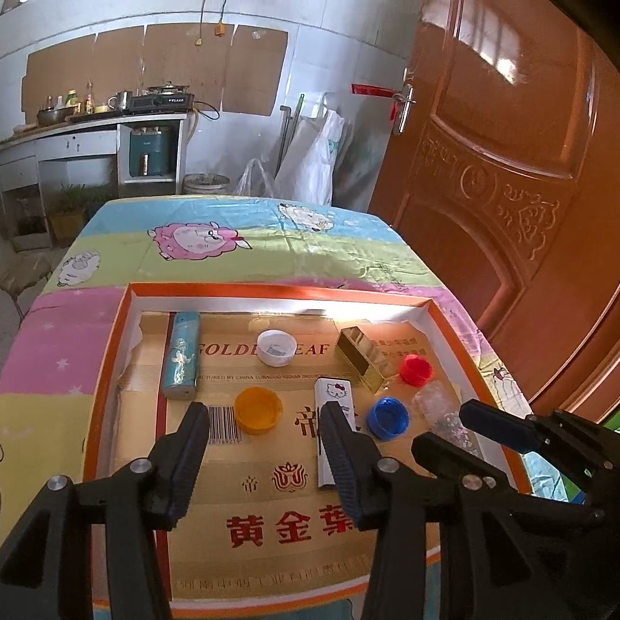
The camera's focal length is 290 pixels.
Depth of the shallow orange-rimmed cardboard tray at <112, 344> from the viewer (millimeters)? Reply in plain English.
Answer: Looking through the camera, the shallow orange-rimmed cardboard tray at <112, 344> is about 182 mm away.
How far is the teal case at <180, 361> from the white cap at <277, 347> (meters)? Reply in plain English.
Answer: A straight line from the teal case at <180, 361> to the white cap at <277, 347> would be 0.073 m long.
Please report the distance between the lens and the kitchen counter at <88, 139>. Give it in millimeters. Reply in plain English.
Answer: In this image, the depth of the kitchen counter at <88, 139> is roughly 1010 mm.
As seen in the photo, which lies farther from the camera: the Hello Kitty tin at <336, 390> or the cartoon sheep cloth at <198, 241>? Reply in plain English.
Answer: Comparing how far the Hello Kitty tin at <336, 390> and the cartoon sheep cloth at <198, 241> are from the camera, the farther is the cartoon sheep cloth.
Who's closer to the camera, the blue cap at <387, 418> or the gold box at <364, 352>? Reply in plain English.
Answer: In the depth comparison of the blue cap at <387, 418> and the gold box at <364, 352>, the closer one is the blue cap.
